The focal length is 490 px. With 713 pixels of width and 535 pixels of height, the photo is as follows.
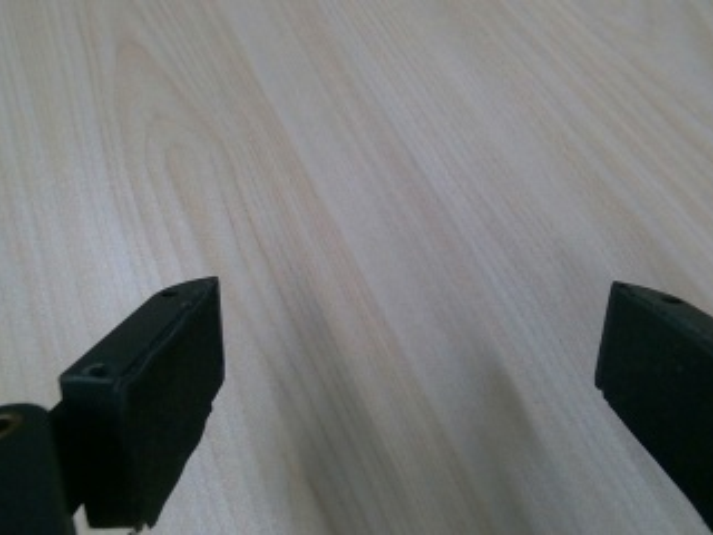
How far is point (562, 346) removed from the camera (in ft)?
0.434

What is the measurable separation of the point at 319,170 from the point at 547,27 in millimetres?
98

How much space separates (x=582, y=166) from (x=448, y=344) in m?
0.072

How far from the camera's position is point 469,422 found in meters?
0.126

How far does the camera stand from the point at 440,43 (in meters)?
0.171

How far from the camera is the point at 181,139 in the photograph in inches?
6.32

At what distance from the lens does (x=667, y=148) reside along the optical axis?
0.153 m

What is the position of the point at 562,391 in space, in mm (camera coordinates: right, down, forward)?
(55, 33, 128)

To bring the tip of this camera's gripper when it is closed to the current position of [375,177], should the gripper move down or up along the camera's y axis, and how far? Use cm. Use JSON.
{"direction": "up", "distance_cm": 3.5}

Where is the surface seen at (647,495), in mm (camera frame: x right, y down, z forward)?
(72, 57, 118)

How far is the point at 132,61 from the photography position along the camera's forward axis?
0.173 metres

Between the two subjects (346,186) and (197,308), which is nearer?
(197,308)

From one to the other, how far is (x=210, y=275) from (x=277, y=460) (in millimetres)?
56

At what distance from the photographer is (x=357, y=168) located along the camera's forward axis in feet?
0.506

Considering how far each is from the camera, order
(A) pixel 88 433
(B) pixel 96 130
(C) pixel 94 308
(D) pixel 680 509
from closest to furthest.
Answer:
(A) pixel 88 433 → (D) pixel 680 509 → (C) pixel 94 308 → (B) pixel 96 130

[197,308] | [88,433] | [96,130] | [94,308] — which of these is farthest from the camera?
[96,130]

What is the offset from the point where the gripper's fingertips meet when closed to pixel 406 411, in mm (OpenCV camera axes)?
(3, 32, 16)

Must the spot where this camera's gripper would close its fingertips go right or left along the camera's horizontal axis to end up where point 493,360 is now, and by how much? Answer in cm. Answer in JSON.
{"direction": "right", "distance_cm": 2.7}

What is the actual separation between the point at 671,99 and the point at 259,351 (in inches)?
6.14

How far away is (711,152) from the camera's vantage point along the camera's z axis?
0.496 feet

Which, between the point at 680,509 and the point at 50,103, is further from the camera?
the point at 50,103

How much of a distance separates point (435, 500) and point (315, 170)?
0.330 feet

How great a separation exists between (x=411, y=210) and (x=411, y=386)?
53mm

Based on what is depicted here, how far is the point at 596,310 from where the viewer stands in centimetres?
13.5

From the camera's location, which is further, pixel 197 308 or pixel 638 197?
pixel 638 197

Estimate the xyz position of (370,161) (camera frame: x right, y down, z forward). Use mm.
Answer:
(5, -34, 155)

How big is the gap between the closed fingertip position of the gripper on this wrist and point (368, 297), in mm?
28
